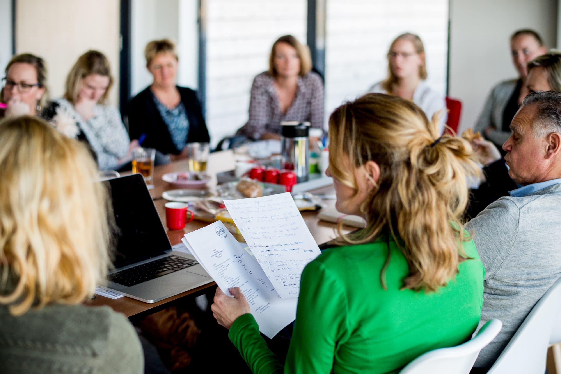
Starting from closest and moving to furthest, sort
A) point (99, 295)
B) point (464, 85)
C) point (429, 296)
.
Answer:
point (429, 296), point (99, 295), point (464, 85)

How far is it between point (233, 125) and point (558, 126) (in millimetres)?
4738

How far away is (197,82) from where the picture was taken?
571cm

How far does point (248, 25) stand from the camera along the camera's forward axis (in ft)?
18.7

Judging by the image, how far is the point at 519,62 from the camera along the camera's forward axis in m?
3.93

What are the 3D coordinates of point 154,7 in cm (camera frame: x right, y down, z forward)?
(-121, -172, 525)

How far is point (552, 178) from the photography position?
1.51 m

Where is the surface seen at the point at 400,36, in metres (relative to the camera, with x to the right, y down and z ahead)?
(0.82, -1.03, 3.72)

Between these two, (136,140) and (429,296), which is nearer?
(429,296)

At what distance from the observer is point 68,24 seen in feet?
15.1

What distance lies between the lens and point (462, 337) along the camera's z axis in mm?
1093

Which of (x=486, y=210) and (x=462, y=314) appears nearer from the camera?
(x=462, y=314)

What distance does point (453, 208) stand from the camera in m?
1.10

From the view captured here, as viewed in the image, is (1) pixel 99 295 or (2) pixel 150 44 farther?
(2) pixel 150 44

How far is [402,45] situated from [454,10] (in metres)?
1.44

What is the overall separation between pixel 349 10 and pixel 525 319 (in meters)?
4.54

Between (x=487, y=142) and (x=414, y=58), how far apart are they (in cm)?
138

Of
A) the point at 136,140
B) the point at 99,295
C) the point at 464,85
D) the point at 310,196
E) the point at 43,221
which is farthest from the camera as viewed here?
the point at 464,85

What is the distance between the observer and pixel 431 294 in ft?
3.35

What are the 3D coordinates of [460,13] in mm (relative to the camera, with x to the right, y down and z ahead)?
(1564, -1507, 4727)

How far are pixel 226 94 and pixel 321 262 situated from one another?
5.04 metres

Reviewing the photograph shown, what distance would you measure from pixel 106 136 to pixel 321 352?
8.66 feet

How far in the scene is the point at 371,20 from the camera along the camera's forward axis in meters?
5.34
